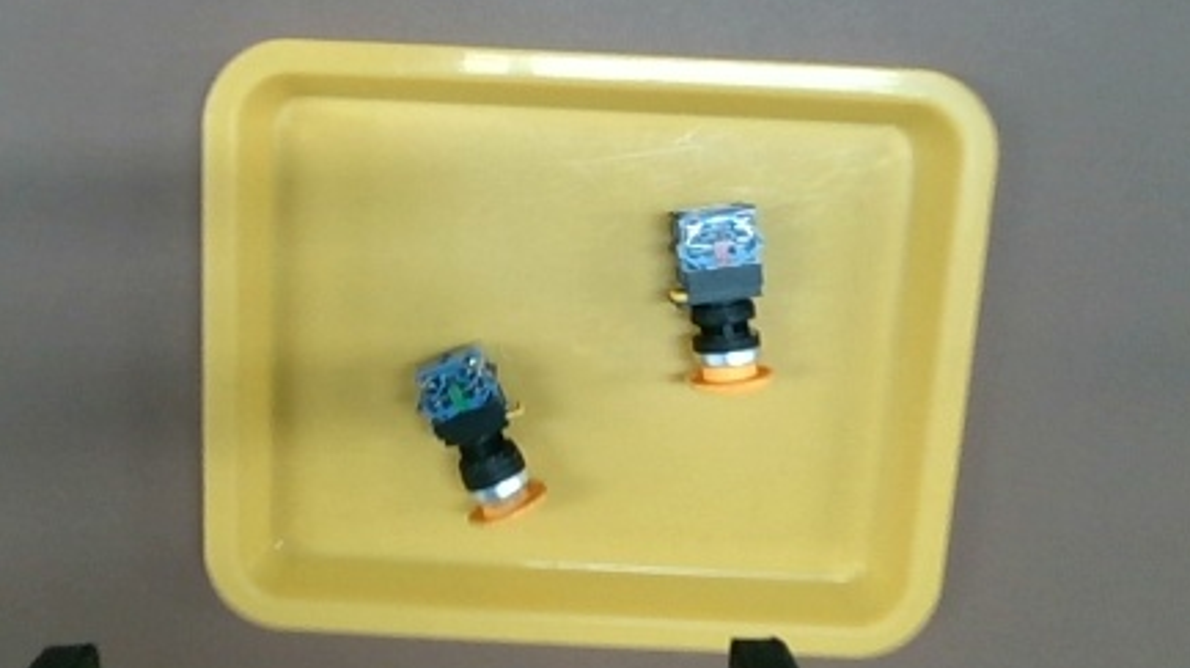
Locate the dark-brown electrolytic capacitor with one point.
I don't see a dark-brown electrolytic capacitor.
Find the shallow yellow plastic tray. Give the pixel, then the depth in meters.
<248, 432>, 0.48 metres
